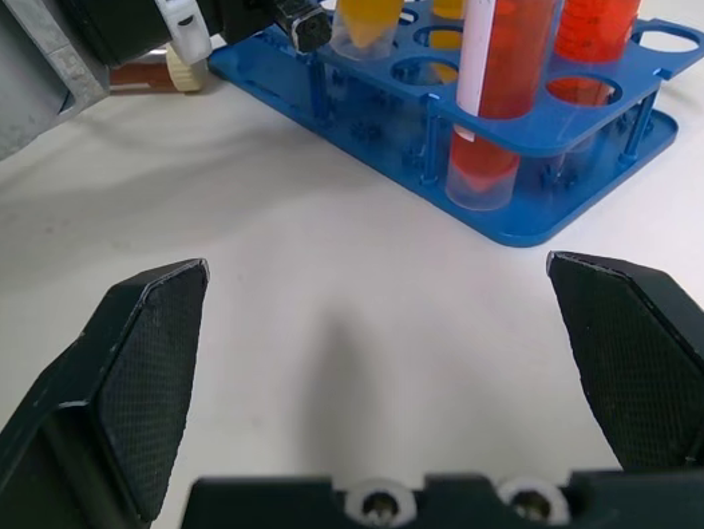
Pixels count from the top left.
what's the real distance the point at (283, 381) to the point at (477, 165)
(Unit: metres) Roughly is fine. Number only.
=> 0.11
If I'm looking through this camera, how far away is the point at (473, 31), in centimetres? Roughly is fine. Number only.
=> 18
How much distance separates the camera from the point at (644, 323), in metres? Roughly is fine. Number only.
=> 0.07
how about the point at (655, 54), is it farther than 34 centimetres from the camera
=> No
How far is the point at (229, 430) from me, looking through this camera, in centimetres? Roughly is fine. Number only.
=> 15
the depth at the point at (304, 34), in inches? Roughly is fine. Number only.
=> 7
